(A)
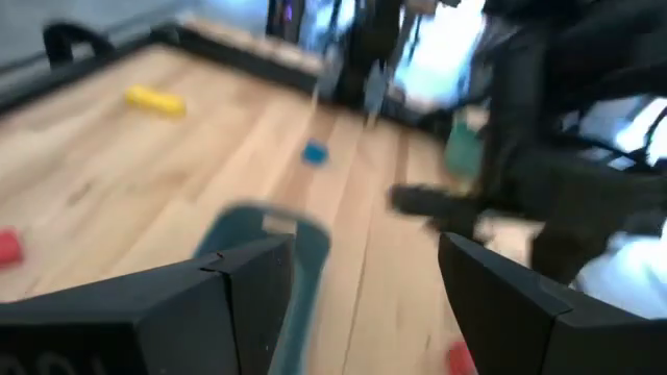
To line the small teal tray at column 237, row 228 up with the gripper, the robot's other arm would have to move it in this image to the right.
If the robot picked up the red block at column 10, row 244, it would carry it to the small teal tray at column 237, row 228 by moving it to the right in the frame.
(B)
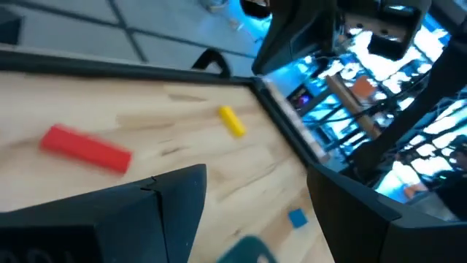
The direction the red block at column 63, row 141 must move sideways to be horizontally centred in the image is right.
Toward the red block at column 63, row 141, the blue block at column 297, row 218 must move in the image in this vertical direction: up.
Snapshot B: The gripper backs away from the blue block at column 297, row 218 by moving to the left.
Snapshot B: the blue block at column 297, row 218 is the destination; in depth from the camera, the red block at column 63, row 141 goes farther
